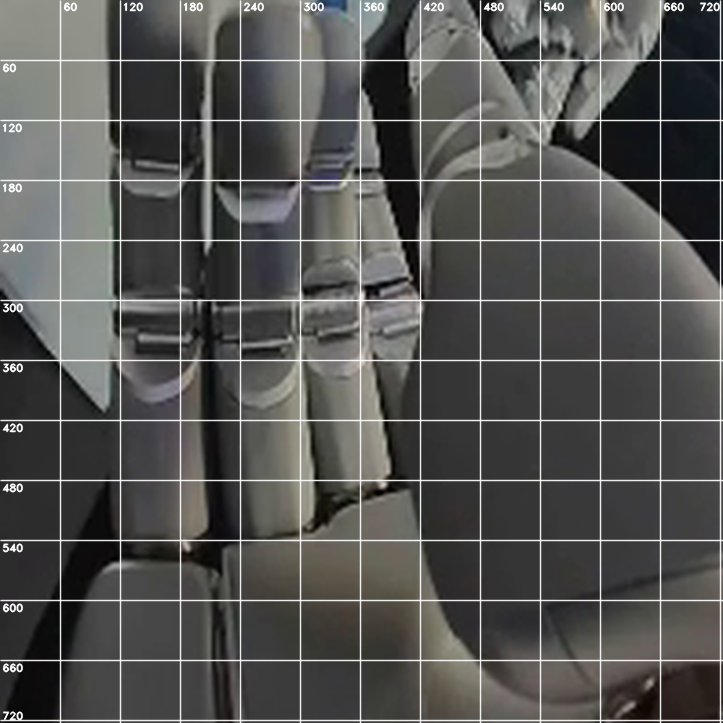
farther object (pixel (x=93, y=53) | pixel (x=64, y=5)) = pixel (x=93, y=53)
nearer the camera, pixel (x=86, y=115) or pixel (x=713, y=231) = pixel (x=86, y=115)
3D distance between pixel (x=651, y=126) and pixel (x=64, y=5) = 1357 millimetres
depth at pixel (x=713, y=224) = 1061 millimetres
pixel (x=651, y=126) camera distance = 1086 millimetres
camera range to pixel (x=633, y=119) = 1077 millimetres
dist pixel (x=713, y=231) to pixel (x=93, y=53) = 1376 millimetres
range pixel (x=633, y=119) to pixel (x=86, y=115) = 1294 millimetres
